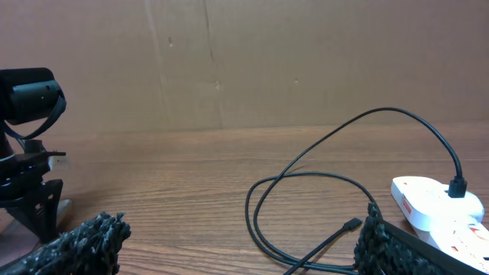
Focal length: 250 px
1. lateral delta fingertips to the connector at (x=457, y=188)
9.0 inches to the right
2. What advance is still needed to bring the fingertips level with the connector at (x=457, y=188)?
about 5.7 inches
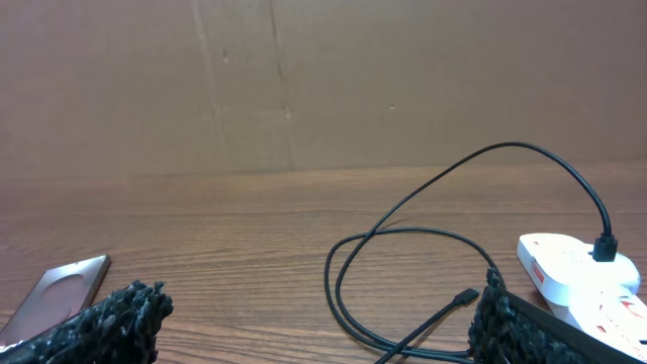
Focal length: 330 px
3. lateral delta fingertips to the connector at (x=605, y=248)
9.0 inches to the right
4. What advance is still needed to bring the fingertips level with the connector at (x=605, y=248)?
about 5.7 inches
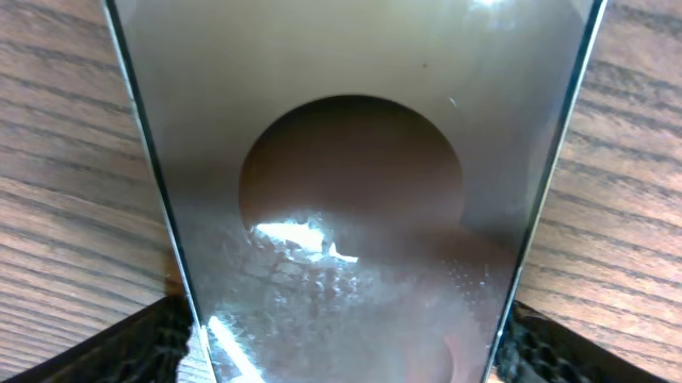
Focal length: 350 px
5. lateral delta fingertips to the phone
0.1 inches to the right
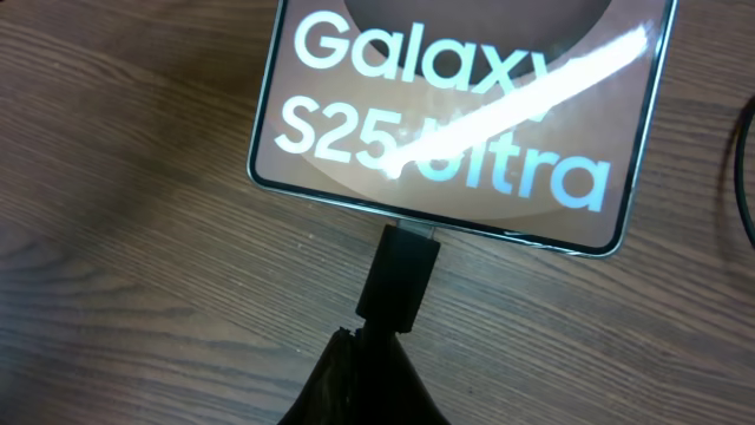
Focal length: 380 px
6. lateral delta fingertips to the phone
0.6 inches to the right
